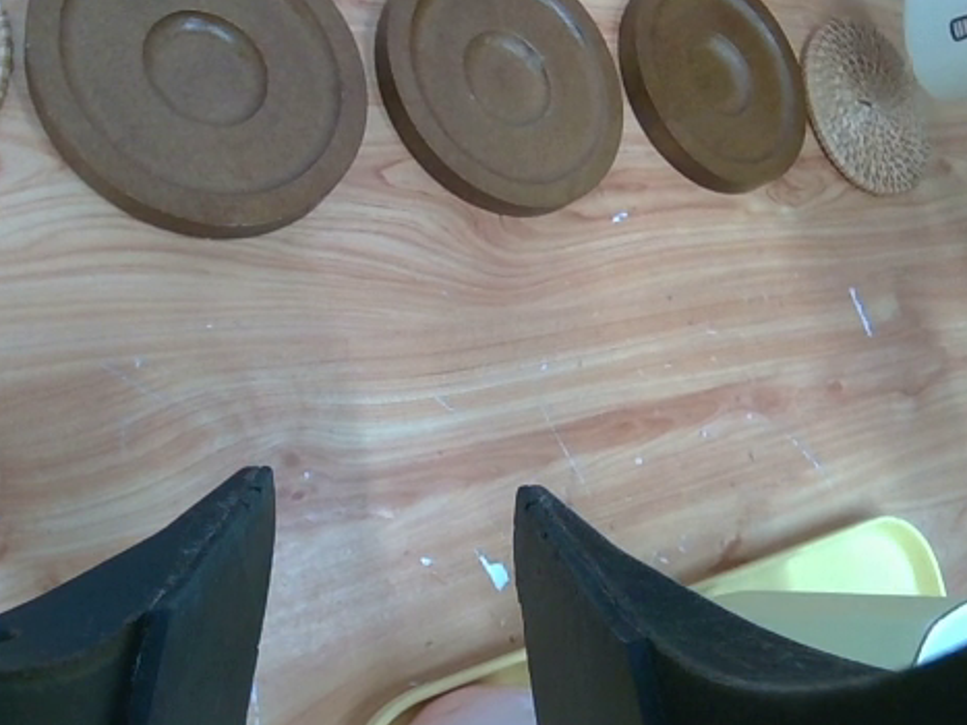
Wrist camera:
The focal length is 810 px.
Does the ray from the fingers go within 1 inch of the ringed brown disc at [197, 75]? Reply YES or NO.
NO.

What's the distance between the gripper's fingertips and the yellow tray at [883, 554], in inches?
~12.7 inches.

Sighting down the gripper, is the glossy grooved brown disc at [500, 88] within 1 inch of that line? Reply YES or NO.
NO.

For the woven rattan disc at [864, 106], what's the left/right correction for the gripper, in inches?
Right: 9.5 inches.

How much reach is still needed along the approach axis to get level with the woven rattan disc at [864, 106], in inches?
~12.4 inches.

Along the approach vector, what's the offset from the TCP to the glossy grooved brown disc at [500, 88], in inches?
~8.4 inches.

